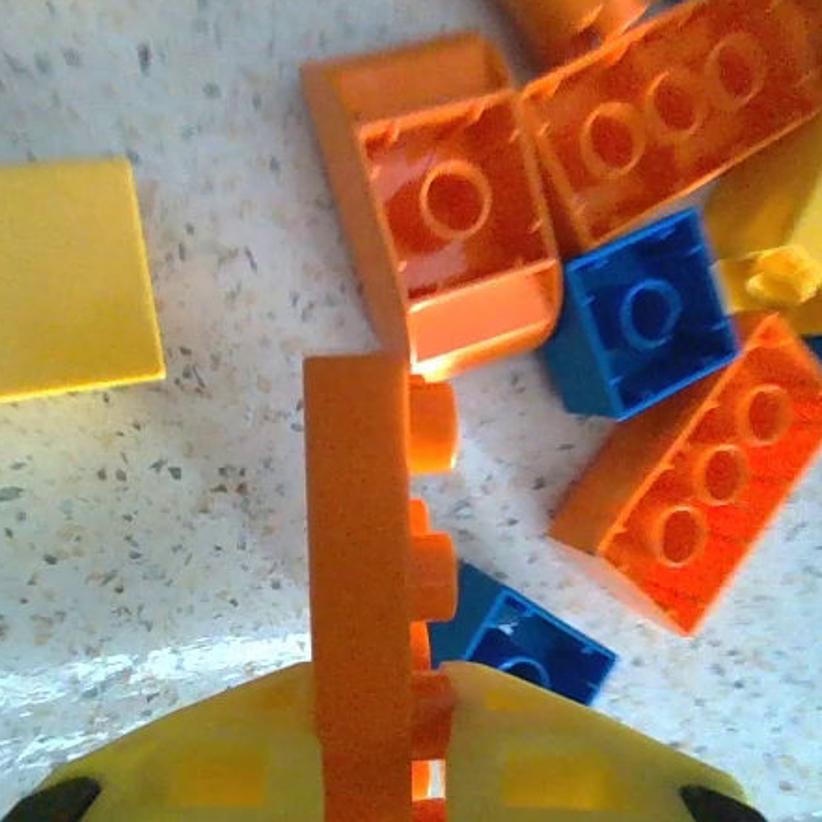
**I'm curious how wide the orange lego located at (427, 157) is.**
36 mm

**Along whichever side is longest, how long is the orange lego located at (427, 157)?**
57 mm

